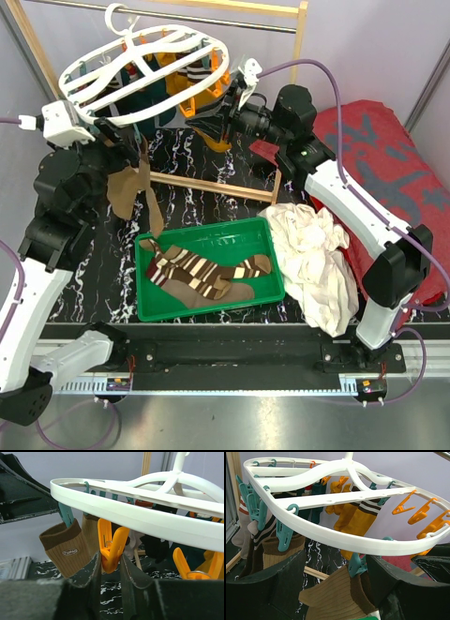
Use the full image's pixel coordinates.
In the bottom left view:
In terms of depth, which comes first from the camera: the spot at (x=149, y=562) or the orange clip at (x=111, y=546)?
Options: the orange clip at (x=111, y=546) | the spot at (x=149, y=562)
the orange clip at (x=111, y=546)
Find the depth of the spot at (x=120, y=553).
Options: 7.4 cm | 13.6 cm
13.6 cm
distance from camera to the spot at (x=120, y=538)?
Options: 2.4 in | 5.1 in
5.1 in
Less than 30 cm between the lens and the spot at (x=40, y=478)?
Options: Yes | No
No
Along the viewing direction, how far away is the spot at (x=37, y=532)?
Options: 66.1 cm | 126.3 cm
66.1 cm
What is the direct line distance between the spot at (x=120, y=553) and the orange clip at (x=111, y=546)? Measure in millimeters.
11 mm
